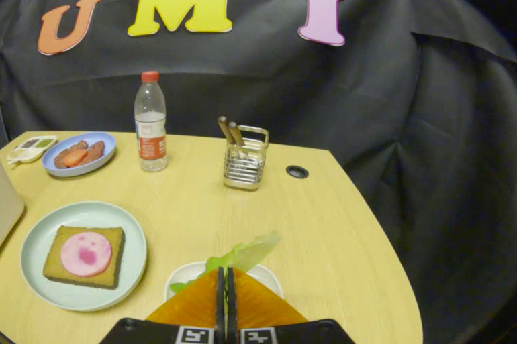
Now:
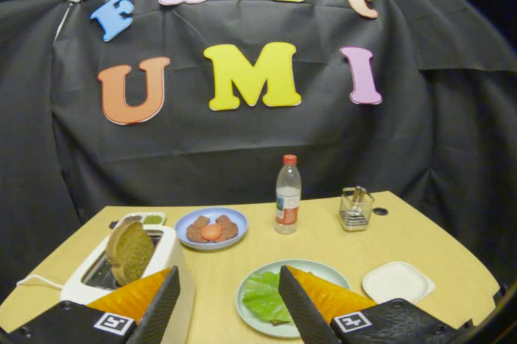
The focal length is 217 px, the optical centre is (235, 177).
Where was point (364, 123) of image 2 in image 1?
[315, 65]
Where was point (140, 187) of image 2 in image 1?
[55, 112]
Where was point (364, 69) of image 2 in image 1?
[327, 8]
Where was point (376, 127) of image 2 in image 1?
[333, 75]
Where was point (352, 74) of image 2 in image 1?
[308, 9]
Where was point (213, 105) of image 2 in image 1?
[131, 31]
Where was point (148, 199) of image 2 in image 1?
[60, 124]
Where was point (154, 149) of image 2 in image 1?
[71, 77]
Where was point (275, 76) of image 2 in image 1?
[205, 3]
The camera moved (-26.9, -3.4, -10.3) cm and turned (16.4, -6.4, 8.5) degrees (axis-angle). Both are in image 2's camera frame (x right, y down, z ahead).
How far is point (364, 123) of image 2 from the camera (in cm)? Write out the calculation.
Same point in image 1: (315, 65)
Lens distortion: too large to triangulate
Estimated depth ≈ 77.3 cm
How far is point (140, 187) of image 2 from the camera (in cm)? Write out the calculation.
Same point in image 1: (55, 112)
Lens distortion: too large to triangulate
Estimated depth ≈ 82.5 cm
